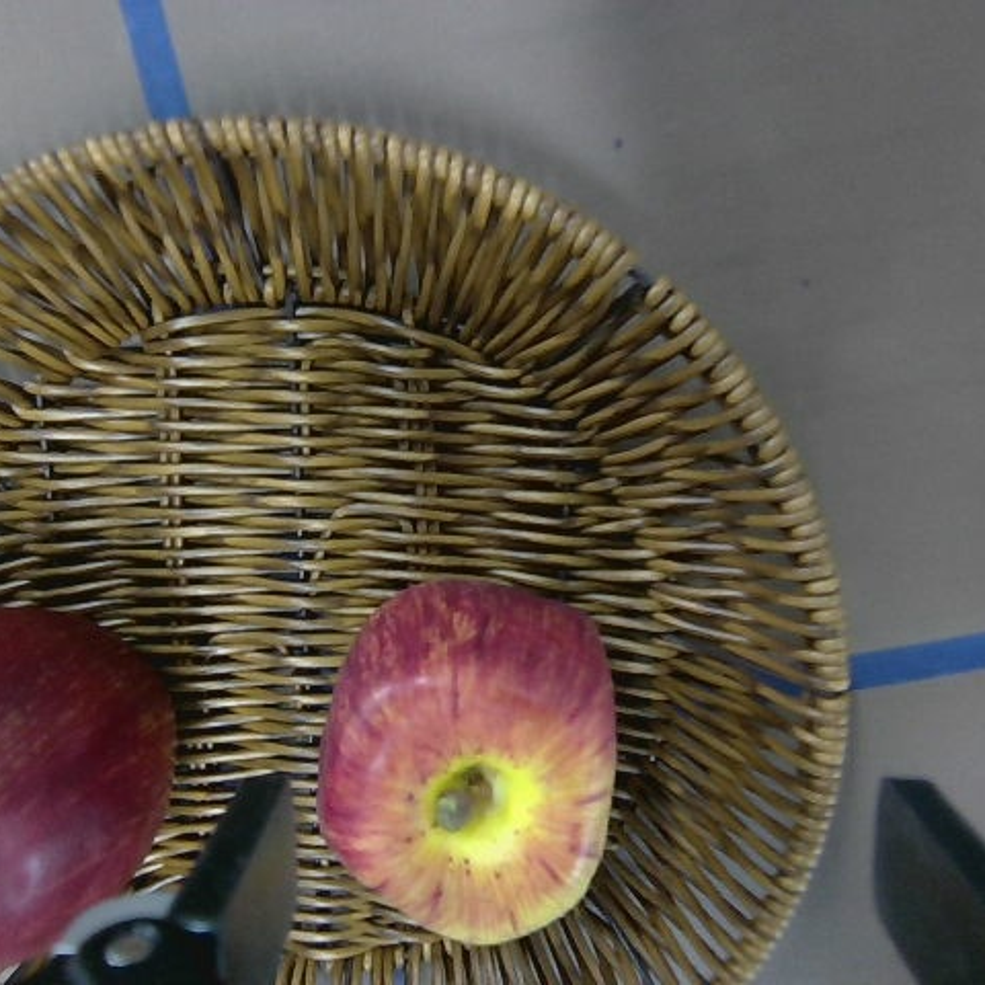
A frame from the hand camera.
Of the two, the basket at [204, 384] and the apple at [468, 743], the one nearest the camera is the apple.
